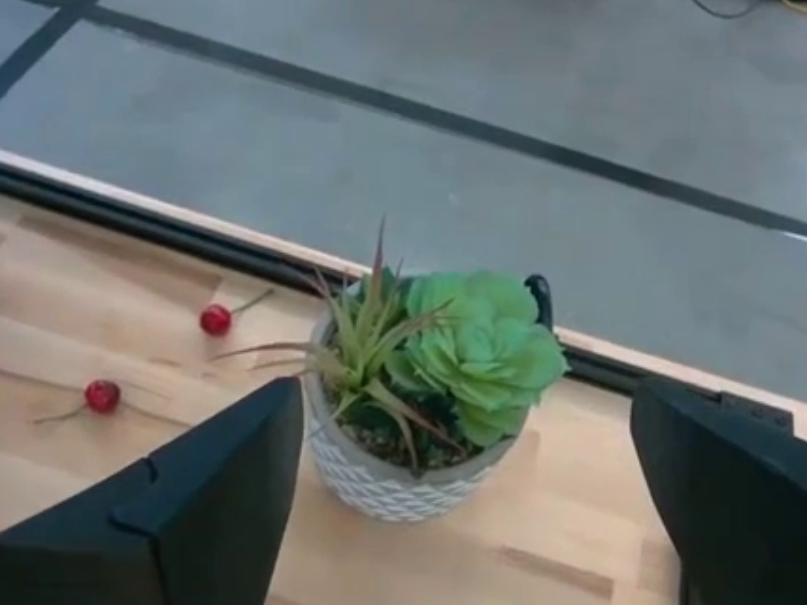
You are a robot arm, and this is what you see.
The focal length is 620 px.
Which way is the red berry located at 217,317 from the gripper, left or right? Left
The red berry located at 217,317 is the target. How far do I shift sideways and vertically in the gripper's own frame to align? 0.167 m to the left and 0.119 m down
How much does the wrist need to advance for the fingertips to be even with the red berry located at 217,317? 0.330 m
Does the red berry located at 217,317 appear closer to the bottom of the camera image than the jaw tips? No
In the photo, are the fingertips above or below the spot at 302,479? Above
